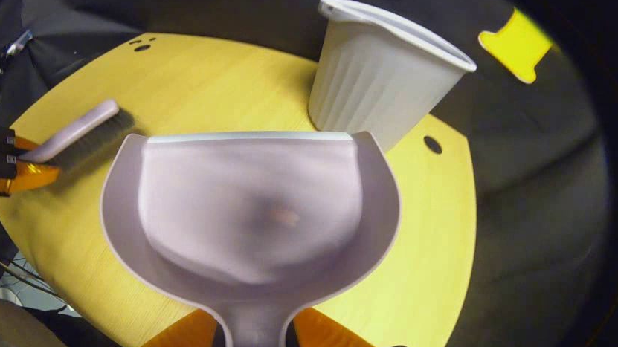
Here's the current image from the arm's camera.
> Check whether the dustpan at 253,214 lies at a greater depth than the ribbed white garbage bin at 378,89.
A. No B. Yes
A
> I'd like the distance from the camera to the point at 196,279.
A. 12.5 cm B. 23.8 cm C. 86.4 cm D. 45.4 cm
A
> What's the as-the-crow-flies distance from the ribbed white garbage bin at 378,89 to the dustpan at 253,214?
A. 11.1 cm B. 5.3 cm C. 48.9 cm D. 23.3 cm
D
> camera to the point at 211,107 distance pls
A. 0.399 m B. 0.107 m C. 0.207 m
A
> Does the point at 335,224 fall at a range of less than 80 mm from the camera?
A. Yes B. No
B
